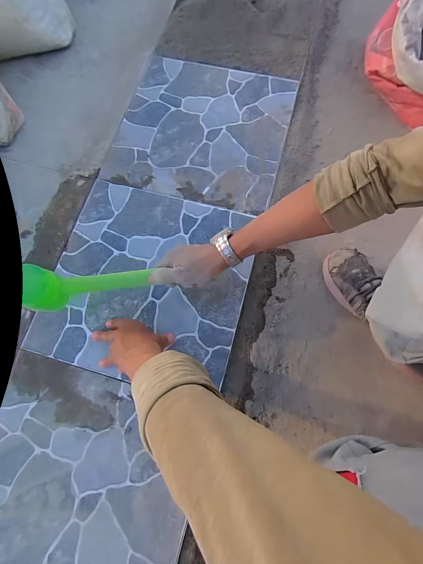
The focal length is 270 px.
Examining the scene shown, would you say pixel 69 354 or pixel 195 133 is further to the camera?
pixel 195 133

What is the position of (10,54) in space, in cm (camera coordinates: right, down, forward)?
(-51.7, -58.5, 70.7)

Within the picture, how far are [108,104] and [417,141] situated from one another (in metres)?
0.702

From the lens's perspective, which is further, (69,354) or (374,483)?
(69,354)

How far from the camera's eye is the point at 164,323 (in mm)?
549

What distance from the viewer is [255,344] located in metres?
0.539

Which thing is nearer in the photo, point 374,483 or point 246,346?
point 374,483

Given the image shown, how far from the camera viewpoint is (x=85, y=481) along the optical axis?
48.1cm

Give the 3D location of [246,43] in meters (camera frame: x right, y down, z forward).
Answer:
(0.092, -0.624, 0.717)

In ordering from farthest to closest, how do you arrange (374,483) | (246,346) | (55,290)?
(246,346)
(55,290)
(374,483)

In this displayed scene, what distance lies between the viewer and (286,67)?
0.710 meters

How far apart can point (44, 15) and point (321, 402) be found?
1.076m

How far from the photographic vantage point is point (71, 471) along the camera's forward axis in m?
0.486

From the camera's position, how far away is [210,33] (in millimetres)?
731

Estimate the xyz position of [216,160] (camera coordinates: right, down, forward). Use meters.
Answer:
(0.012, -0.286, 0.645)

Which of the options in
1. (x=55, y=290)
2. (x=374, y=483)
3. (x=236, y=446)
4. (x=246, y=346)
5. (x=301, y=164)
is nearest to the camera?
(x=236, y=446)

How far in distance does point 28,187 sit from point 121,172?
0.218 m

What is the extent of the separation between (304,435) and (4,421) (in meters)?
0.556

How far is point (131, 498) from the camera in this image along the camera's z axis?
1.542 ft

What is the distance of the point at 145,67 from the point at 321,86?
0.454m

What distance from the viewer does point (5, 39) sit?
674 mm

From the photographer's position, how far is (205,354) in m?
0.530

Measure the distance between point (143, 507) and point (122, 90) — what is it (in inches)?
35.53
